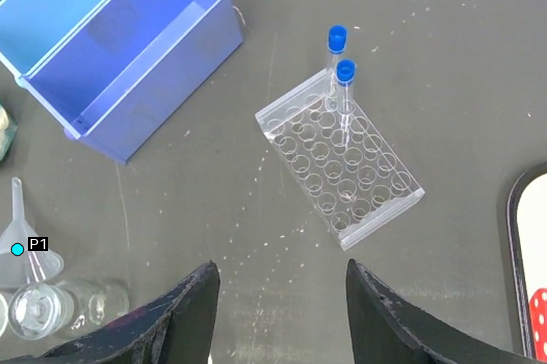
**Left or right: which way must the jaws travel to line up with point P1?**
left

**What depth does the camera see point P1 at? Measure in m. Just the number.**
0.329

